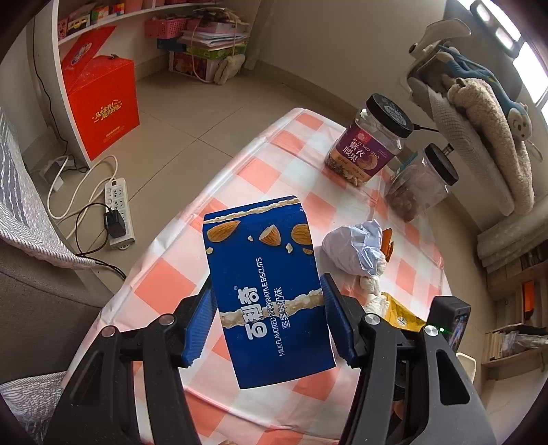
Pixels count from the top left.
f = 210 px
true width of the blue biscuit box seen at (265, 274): 53 millimetres
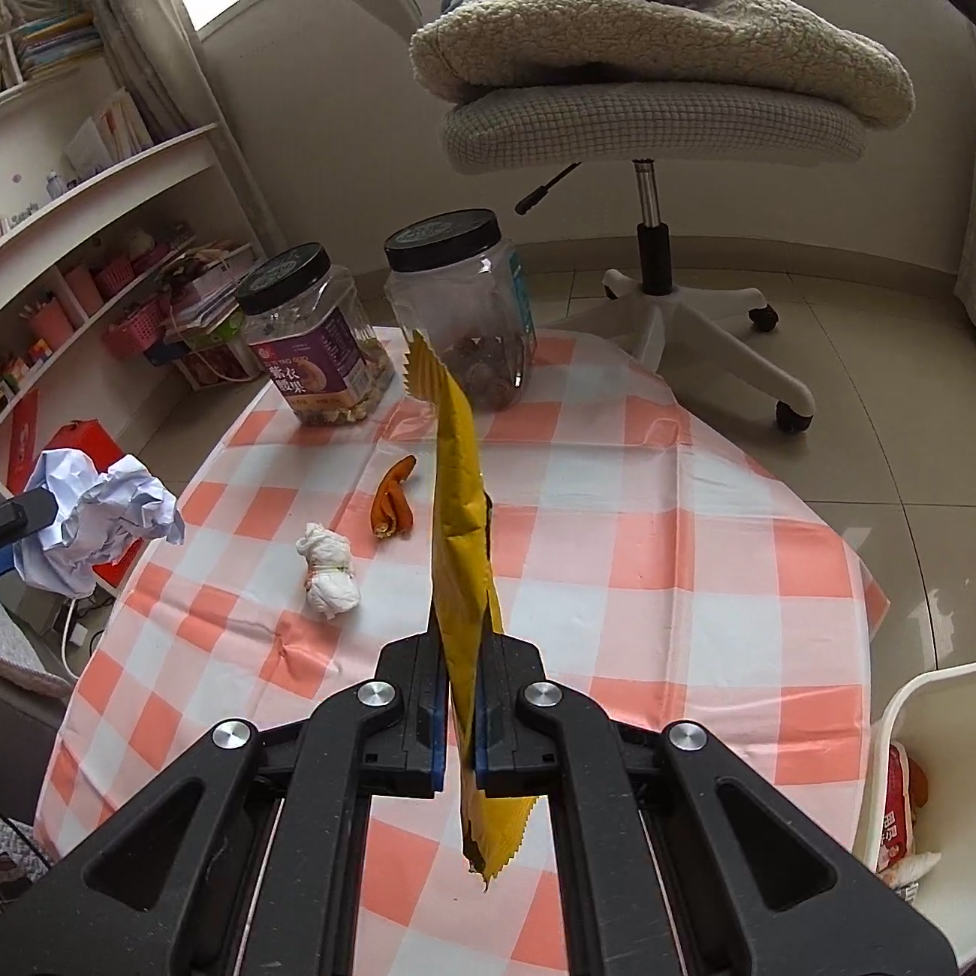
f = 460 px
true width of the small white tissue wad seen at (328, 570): 33 millimetres
